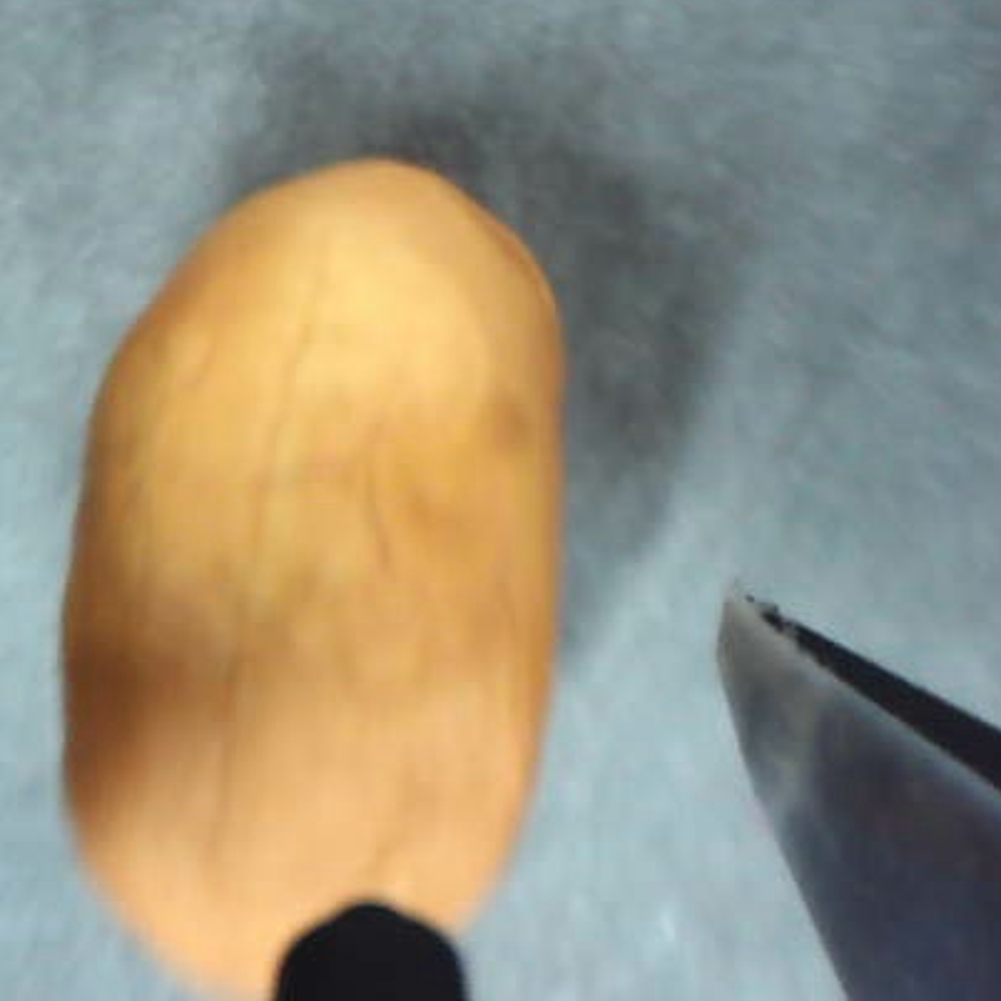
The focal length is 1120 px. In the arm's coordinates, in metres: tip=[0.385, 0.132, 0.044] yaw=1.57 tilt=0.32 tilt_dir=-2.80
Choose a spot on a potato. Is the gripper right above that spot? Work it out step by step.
Potato: at (312, 601)
Going straight down, the gripper lands at: (355, 616)
Error right in the picture ≈ -0.001 m
Error up in the picture ≈ 0.009 m
Picture right, in the arm's axes = (cos(yaw), sin(yaw)) = (cos(1.57), sin(1.57)) = (0.001, 1.000)
Picture up, in the arm's axes = (-sin(yaw), cos(yaw)) = (-1.000, 0.001)
Move = error right × picture right + error up × picture up = -0.001 × (0.001, 1.000) + 0.009 × (-1.000, 0.001) = (-0.009, -0.001) m
New position = tip + move = (0.385, 0.132) + (-0.009, -0.001) = (0.376, 0.131) m
Distance to move = √((-0.009)² + (-0.001)²) = 0.009 m
Lined up (within 0.02 m)? 0.009 < 0.02, so yes
